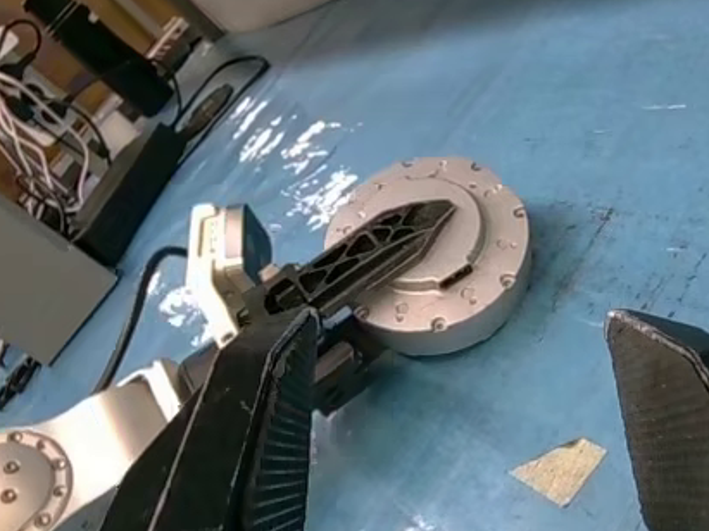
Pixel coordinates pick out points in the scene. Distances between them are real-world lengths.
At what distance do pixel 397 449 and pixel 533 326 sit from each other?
7.9cm

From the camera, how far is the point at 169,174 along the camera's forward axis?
850 millimetres

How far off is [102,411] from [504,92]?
0.297m

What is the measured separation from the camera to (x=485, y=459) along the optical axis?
25.9cm

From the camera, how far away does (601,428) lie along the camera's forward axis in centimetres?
23.4

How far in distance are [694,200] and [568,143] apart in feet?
0.303

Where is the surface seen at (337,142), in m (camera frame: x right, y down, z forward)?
(-0.013, -0.097, 0.542)

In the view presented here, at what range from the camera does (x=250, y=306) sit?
0.287 meters

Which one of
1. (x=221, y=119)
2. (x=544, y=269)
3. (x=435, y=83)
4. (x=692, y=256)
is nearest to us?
(x=692, y=256)

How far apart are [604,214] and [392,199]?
0.316 feet

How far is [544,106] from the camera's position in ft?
1.266

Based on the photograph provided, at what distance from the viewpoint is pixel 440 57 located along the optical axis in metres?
0.510

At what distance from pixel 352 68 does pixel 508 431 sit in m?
0.437

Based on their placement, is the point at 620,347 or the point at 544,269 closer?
the point at 620,347

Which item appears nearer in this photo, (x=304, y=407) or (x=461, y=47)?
(x=304, y=407)

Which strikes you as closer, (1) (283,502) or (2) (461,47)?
(1) (283,502)

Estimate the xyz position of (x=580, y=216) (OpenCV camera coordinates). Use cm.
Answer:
(10.5, -2.2, 31.1)

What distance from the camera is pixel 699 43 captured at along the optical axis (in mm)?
329

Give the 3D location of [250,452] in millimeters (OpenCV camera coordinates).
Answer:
(-10, 19, 68)

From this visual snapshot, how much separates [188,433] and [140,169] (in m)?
0.798

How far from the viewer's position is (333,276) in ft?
0.954

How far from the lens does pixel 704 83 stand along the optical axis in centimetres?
30.9

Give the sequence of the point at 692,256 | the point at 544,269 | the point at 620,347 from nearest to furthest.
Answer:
1. the point at 620,347
2. the point at 692,256
3. the point at 544,269
